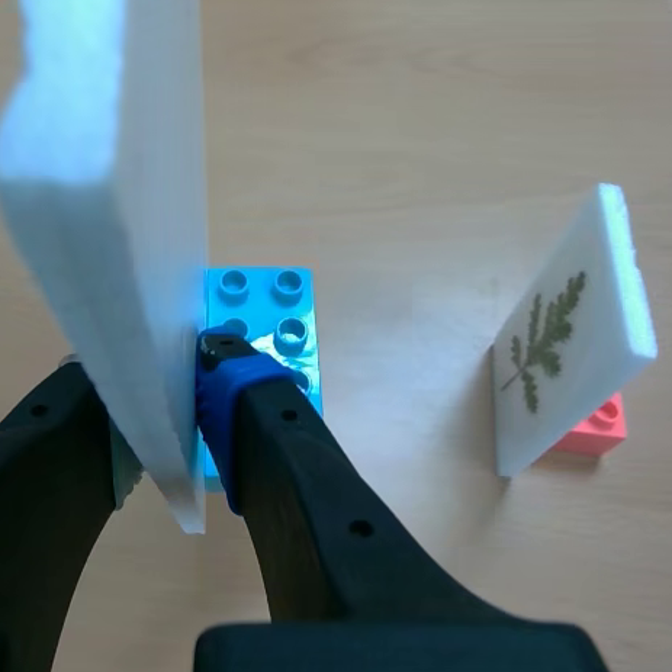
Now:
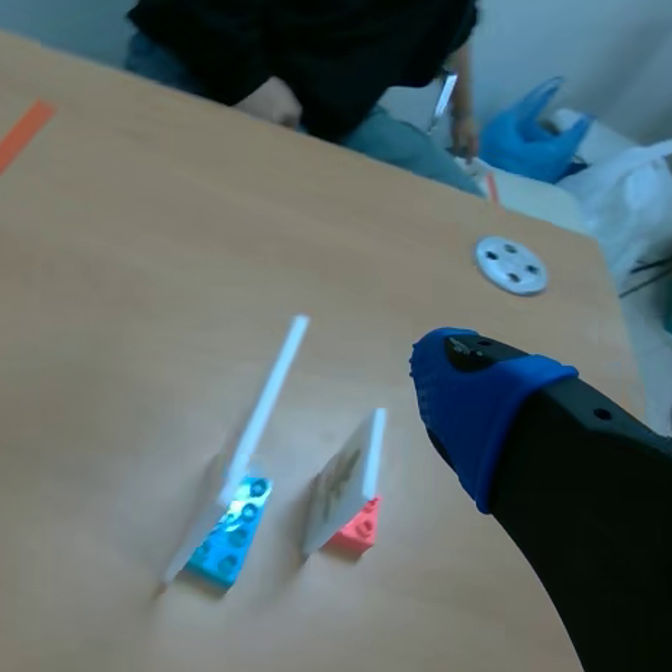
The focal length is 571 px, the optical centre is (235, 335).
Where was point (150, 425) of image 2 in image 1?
hidden
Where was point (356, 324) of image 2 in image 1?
[488, 118]
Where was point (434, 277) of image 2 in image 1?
[592, 22]
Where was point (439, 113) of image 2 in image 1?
out of view
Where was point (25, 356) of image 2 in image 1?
[22, 286]
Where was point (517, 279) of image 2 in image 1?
out of view
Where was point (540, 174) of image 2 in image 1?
out of view
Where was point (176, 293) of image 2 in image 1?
[211, 149]
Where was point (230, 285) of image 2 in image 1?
[285, 117]
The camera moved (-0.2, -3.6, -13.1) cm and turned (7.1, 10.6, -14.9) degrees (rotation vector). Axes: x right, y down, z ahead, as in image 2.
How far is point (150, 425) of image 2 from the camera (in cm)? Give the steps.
Match in image 1: hidden, so can't triangulate
Depth ≈ 36.9 cm
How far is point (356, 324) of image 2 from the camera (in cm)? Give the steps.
Match in image 1: (488, 118)
Lens distortion: small
Corrected for the turn = (488, 118) rotated by (-7.1, -10.6, 14.9) degrees = (398, 258)
Parallax in y = 258 − 324 = -66 px
Pixels from centre = 258 − 335 = -77 px
Depth = (focal length × move down − pixels from centre × move ahead) ÷ parallax = (571 × (-3.6) − (-77) × (-13.1)) ÷ (-66) = (-2055.6 − 1008.7) ÷ (-66) = -3064.3 ÷ (-66) = 46.4 cm
